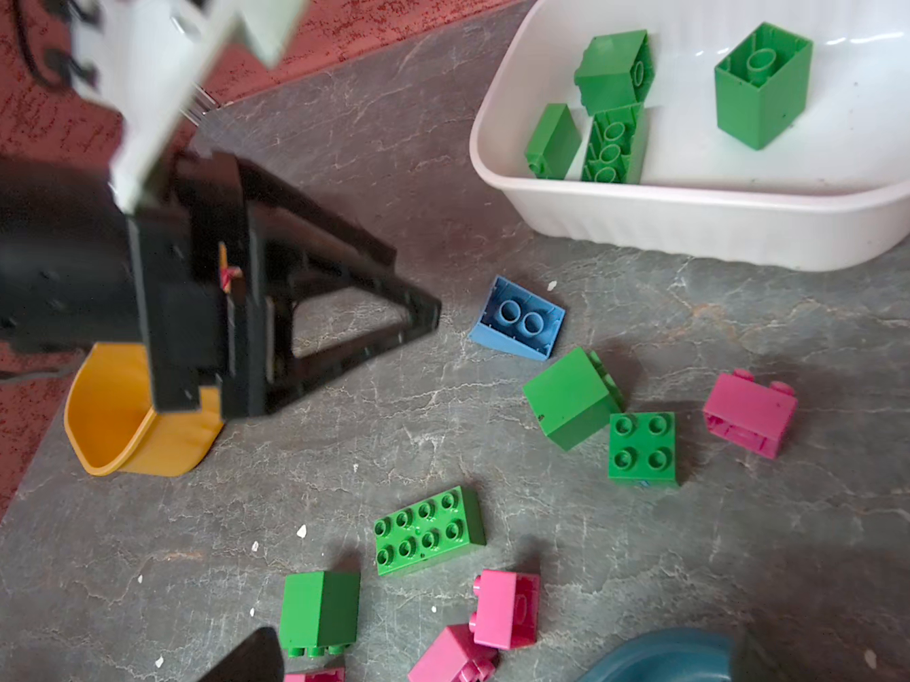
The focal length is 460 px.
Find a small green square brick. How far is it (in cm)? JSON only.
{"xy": [322, 596], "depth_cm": 26.7}
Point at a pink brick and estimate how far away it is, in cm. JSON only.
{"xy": [453, 666], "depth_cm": 21.8}
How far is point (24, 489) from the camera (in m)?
0.562
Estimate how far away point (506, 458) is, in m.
0.277
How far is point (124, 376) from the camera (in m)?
0.461
